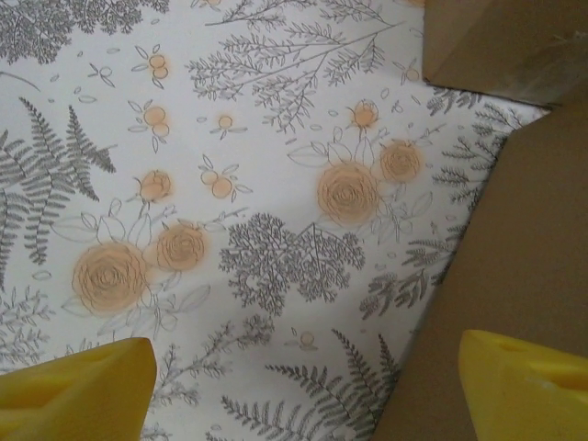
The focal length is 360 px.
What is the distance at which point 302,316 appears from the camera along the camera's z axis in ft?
0.69

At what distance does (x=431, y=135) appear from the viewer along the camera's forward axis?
240 mm

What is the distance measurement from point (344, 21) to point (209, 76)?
10.2 cm

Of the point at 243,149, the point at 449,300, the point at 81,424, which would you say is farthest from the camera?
the point at 243,149

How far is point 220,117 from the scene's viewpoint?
225 mm

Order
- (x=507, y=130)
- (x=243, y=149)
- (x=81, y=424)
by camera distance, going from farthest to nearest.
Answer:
(x=507, y=130) > (x=243, y=149) > (x=81, y=424)

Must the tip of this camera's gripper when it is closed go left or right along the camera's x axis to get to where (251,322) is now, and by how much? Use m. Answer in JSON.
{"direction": "left", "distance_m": 0.028}

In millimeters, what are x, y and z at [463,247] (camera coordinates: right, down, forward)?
(102, 16, 218)

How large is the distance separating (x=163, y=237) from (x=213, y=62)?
11.7 cm

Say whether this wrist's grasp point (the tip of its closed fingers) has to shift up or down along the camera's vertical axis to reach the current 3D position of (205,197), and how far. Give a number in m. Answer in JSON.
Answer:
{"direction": "up", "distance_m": 0.049}

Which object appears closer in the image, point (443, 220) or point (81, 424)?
point (81, 424)

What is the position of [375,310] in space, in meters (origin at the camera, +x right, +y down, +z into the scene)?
(0.047, 0.053, 0.215)

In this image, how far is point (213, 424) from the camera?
0.19 m

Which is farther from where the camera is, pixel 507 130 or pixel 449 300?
pixel 507 130

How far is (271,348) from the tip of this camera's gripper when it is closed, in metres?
0.12

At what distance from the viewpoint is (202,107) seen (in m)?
0.22

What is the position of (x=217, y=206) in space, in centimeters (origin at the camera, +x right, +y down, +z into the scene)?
(-4.8, -0.9, 21.5)

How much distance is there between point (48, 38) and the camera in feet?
0.72

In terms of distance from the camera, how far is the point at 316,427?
0.20 m

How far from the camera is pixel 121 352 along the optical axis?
8.1 centimetres

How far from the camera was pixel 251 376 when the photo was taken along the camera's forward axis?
0.657 feet

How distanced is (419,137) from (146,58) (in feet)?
0.60

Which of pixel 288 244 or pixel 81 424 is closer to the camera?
pixel 81 424

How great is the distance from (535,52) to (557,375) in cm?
20.1

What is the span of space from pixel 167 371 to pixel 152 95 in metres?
0.17

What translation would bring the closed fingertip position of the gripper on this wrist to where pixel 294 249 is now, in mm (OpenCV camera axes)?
(-3, -17, 122)

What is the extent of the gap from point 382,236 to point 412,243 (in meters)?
0.02
